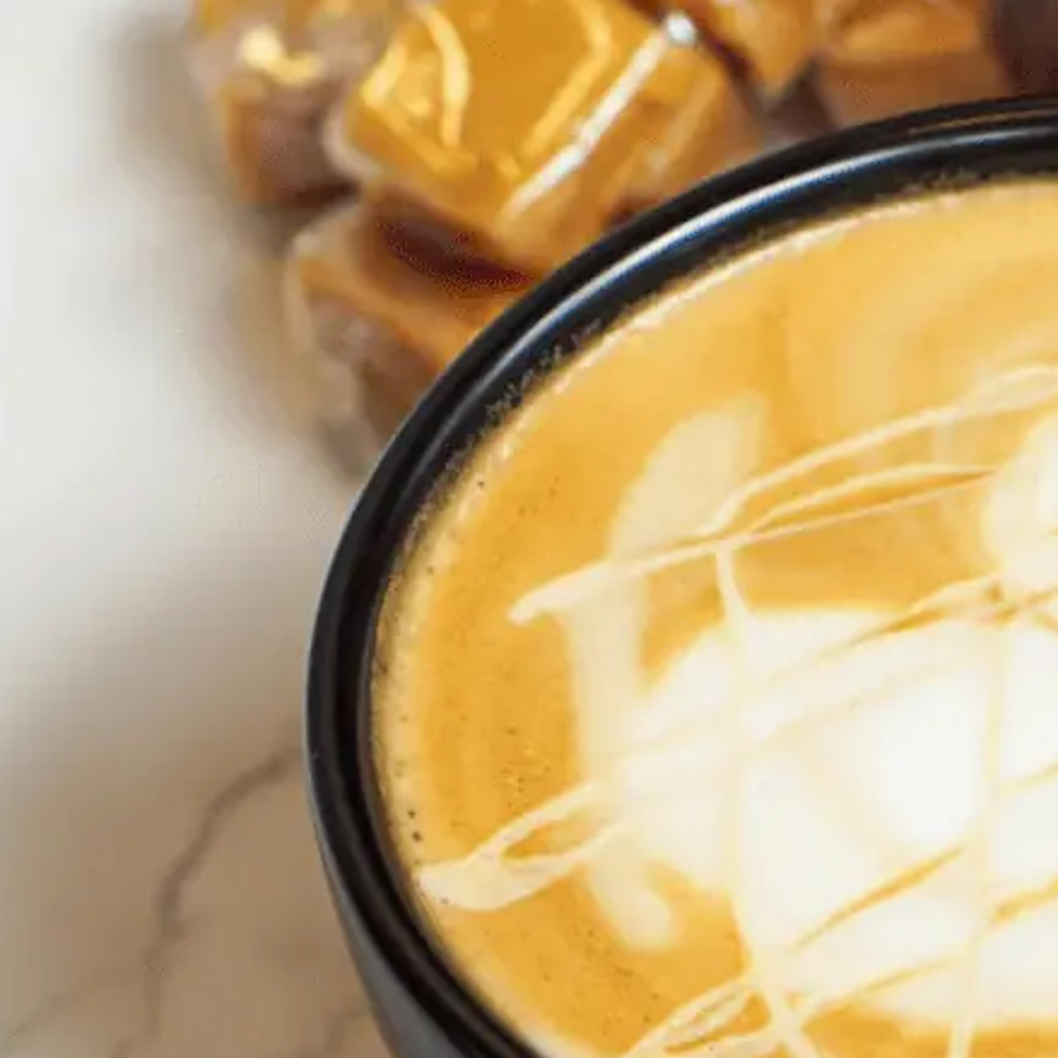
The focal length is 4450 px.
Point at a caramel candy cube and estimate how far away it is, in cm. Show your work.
Pixel: (536, 112)
Edges: (333, 131), (738, 97)
Apparent span = √((738 - 333)² + (131 - 97)²) = 406 px
Real span ≈ 3.2 cm
Distance from the camera = focal length · real span / apparent span = 4450 · 3.2 / 406 = 35.1 cm
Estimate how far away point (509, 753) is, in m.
0.275
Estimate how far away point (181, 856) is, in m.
0.327
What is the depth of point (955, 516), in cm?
28.9
